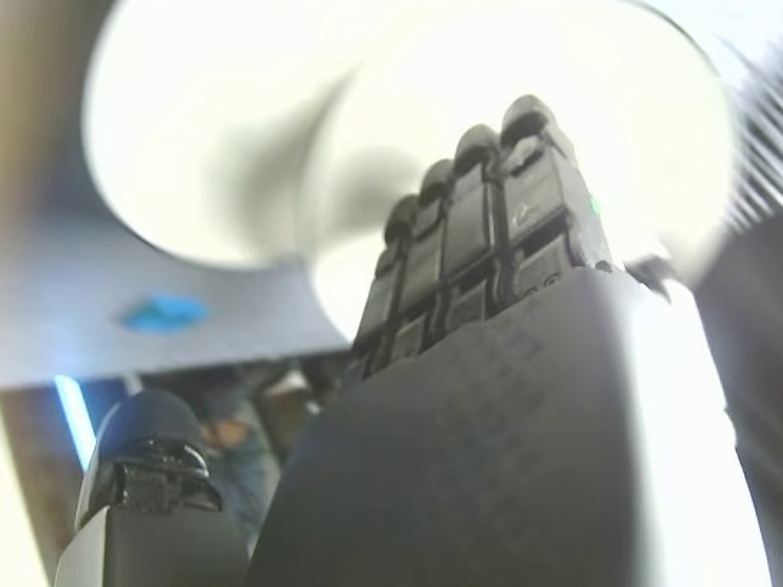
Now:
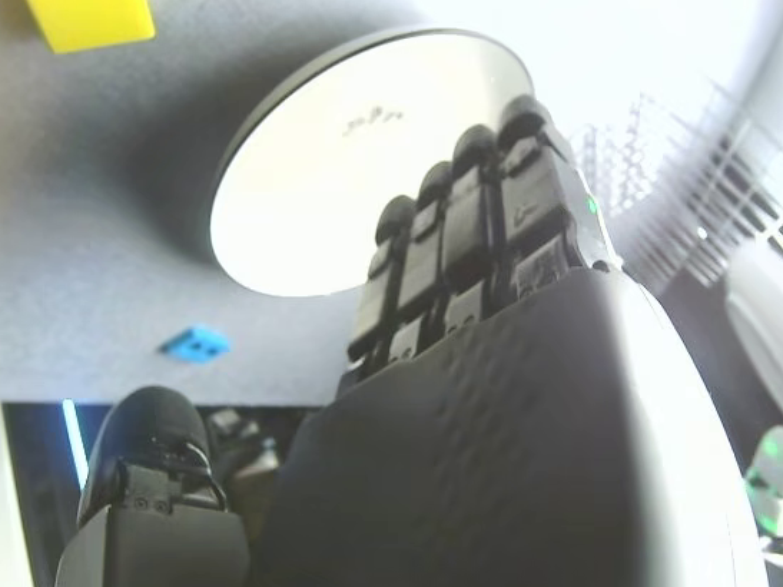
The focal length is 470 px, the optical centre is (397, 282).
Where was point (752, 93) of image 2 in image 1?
out of view
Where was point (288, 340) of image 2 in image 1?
[282, 295]
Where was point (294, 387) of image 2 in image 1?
[300, 336]
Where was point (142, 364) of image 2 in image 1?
[102, 339]
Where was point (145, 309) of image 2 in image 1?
[79, 284]
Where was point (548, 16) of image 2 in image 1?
out of view
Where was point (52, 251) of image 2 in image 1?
out of view
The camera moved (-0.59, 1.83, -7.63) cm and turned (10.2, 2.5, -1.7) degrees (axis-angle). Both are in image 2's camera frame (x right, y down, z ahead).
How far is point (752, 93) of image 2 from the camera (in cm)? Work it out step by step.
Same point in image 1: out of view, so can't triangulate
Depth ≈ 48.3 cm
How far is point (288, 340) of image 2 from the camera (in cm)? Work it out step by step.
Same point in image 1: (282, 295)
Lens distortion: small
With the camera's turn undone = (282, 295) rotated by (-10.2, -2.5, 1.7) degrees = (256, 377)
Parallax in y = 377 - 340 = 37 px
Pixels from centre = 377 - 282 = 95 px
Depth = (focal length · move down - pixels from centre · move ahead) / parallax = (470 · 1.83 - 95 · (-7.63)) / 37 = (860.1 - (-724.85)) / 37 = 1584.95 / 37 = 42.8 cm
